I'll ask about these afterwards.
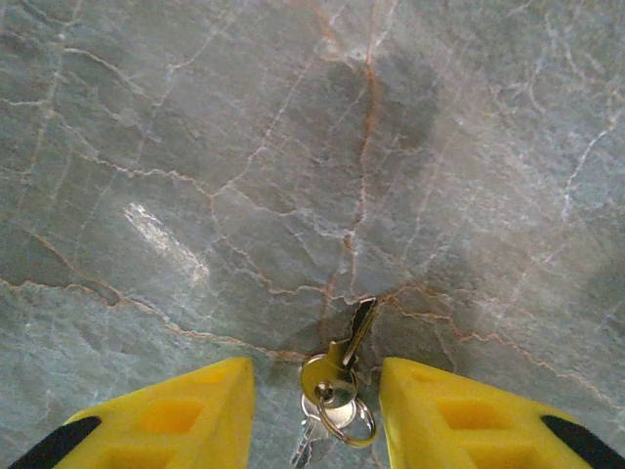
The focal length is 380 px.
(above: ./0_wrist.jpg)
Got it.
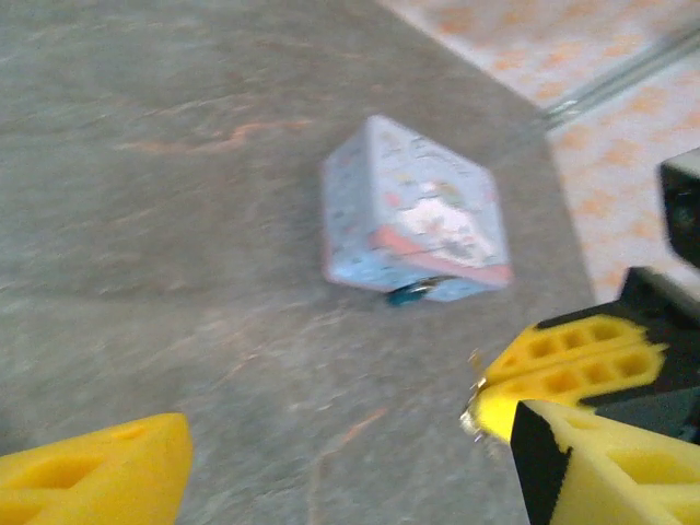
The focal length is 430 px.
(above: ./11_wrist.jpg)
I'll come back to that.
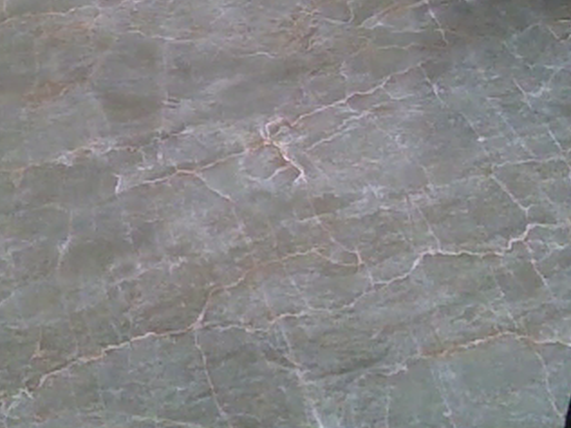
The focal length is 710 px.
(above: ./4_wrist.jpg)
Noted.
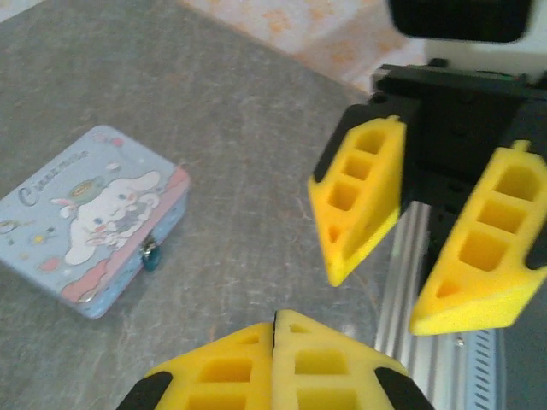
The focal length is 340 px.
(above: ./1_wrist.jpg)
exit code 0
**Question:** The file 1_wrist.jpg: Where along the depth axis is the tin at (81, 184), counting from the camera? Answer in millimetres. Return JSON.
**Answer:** {"result_mm": 342}

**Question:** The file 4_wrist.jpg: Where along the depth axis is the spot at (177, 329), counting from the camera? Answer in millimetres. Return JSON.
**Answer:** {"result_mm": 169}

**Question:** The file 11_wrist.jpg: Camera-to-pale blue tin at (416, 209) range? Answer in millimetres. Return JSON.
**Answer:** {"result_mm": 352}

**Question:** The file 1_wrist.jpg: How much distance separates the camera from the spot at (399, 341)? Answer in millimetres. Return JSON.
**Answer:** {"result_mm": 424}

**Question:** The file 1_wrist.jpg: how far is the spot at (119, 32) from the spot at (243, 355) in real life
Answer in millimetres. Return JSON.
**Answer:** {"result_mm": 670}

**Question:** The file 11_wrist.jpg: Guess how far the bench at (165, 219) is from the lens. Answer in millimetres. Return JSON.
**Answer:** {"result_mm": 295}

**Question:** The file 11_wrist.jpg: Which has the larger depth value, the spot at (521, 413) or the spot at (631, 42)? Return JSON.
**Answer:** {"result": "spot at (631, 42)"}

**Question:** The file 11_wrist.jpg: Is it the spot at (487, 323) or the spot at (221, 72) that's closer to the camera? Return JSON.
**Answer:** {"result": "spot at (221, 72)"}

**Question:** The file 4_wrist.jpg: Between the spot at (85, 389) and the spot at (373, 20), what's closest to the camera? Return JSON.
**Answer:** {"result": "spot at (85, 389)"}

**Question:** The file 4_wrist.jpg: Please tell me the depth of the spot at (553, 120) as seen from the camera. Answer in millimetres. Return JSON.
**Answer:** {"result_mm": 201}

